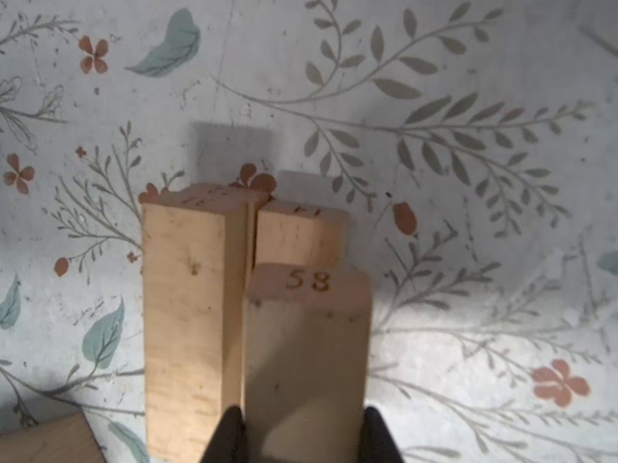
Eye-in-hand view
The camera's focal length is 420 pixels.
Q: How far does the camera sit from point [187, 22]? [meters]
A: 0.123
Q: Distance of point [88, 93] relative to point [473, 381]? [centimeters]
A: 15.2
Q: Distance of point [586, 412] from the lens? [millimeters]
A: 126
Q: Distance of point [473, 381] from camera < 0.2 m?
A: Yes.
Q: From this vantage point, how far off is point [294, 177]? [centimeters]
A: 12.8
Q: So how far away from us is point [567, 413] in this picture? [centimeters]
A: 12.7
